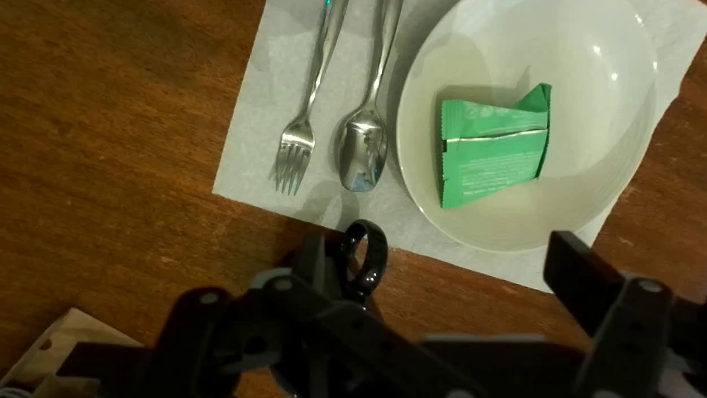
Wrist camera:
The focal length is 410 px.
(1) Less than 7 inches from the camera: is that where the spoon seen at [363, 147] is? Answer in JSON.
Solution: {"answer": false}
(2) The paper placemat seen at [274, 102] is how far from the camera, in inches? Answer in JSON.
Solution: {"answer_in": 12.3}
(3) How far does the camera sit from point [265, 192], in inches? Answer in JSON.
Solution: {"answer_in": 13.0}
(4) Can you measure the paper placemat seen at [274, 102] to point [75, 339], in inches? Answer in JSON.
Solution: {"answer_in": 10.0}
